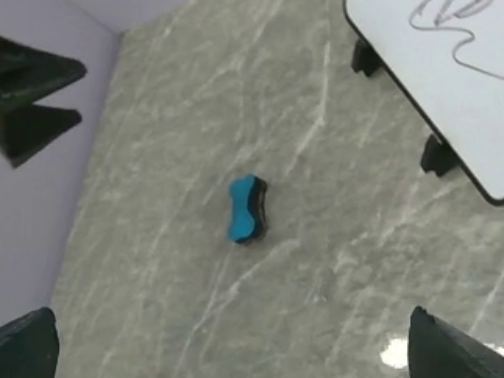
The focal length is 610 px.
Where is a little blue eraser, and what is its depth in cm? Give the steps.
Pixel: (247, 192)
Endpoints: (246, 243), (249, 175)
Size in the image = sqrt((249 - 246)^2 + (243 - 175)^2) = 68 px
Physical size ≈ 7.3 cm
Depth = focal length * physical size / size in the image = 610 * 7.3 / 68 = 65.5 cm
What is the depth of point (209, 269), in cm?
67.3
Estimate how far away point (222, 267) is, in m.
0.658
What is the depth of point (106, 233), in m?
0.856
